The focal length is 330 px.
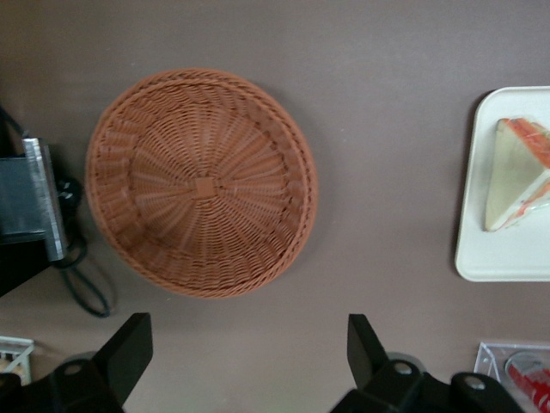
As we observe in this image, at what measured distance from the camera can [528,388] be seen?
1.609 ft

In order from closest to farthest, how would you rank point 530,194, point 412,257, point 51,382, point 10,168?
point 51,382 → point 530,194 → point 10,168 → point 412,257

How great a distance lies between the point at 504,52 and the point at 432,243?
25.7 centimetres

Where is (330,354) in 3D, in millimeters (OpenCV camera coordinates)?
(87, 235, 544)

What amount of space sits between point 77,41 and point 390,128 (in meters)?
0.418

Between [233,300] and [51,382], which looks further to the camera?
[233,300]

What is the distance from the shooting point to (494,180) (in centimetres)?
43.8

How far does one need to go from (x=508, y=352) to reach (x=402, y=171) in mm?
347

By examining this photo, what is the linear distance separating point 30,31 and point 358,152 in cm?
44.9

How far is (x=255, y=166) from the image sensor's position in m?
0.443

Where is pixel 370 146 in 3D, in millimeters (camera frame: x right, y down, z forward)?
(125, -86, 444)

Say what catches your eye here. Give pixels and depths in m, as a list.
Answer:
- tray (507, 249): 0.476 m

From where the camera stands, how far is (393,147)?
44.3 centimetres

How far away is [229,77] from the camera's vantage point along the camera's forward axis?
373mm

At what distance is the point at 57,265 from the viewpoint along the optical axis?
49.0 centimetres

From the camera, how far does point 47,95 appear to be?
0.444 m

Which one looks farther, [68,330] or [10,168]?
[68,330]

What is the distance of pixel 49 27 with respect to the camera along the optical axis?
0.420m
